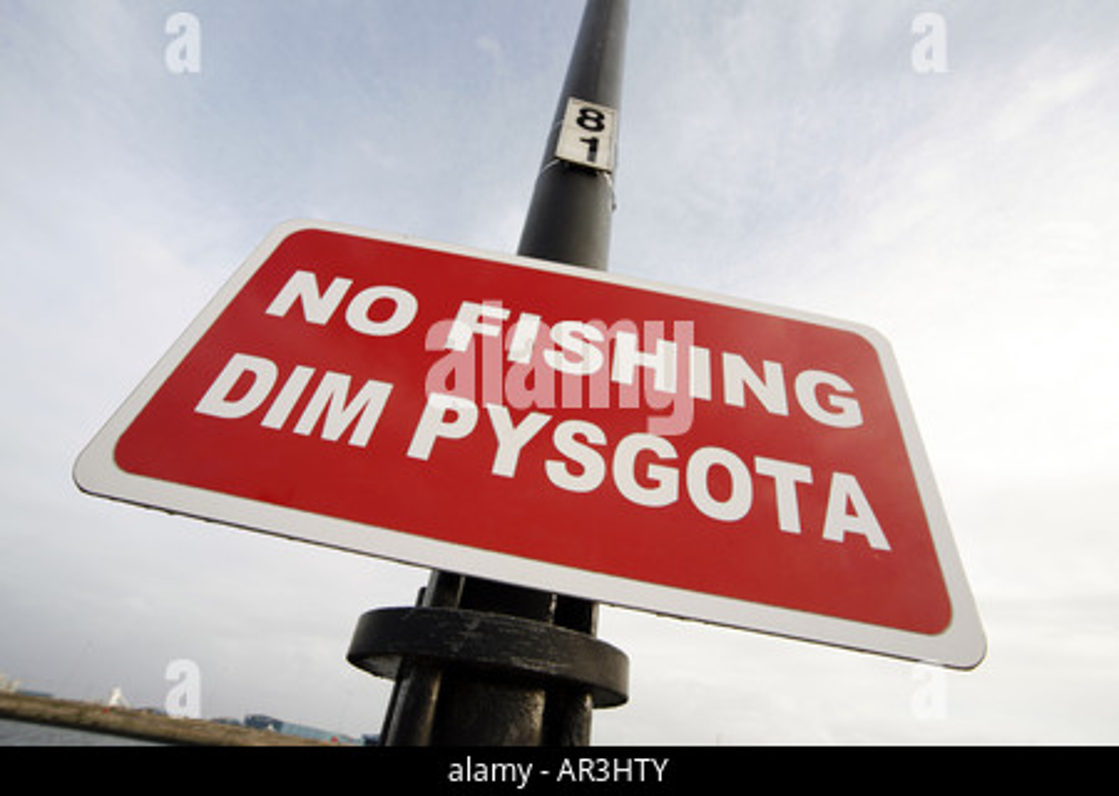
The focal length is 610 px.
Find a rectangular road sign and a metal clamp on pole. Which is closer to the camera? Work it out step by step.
Rectangular road sign: pixel (553, 441), depth ≈ 46.3 cm
Metal clamp on pole: pixel (491, 650), depth ≈ 38.3 cm
Depths: 38.3 < 46.3
Closer: metal clamp on pole
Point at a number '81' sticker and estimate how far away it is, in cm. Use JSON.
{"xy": [588, 135], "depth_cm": 73.6}
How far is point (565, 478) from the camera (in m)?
0.443
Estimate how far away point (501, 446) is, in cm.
45.3
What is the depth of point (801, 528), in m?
0.435
